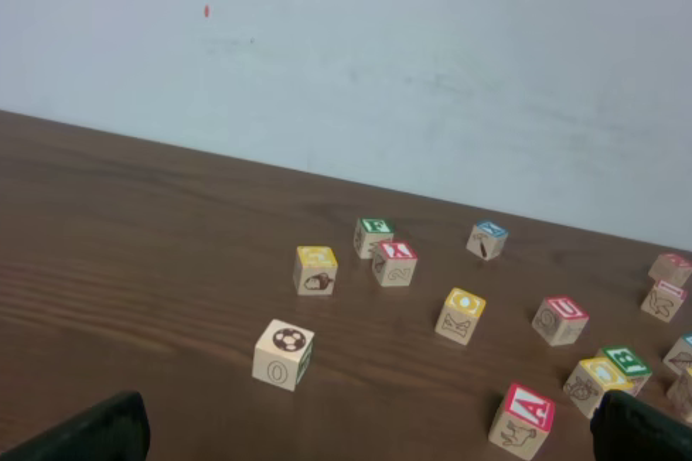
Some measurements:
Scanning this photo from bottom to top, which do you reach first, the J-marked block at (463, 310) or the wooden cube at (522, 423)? The wooden cube
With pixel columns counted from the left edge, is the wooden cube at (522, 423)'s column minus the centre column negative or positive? Positive
